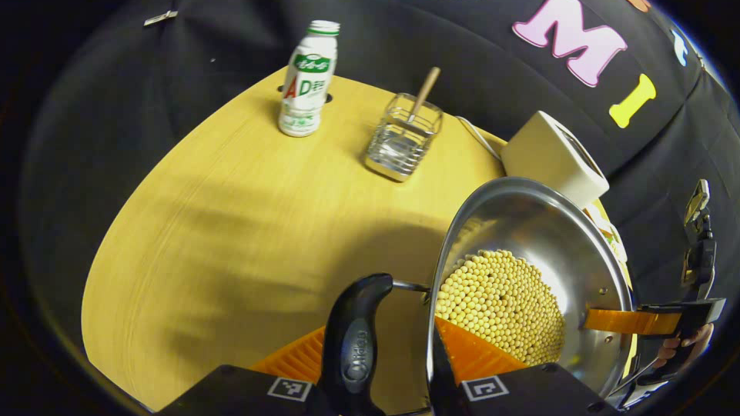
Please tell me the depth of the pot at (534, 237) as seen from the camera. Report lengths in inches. 9.6 in
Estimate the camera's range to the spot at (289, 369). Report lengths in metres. 0.072 m
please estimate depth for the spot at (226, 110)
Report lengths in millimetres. 338 mm
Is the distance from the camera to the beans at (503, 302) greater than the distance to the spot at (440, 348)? Yep
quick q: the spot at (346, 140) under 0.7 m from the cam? Yep
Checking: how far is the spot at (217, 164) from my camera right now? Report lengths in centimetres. 26.9 cm
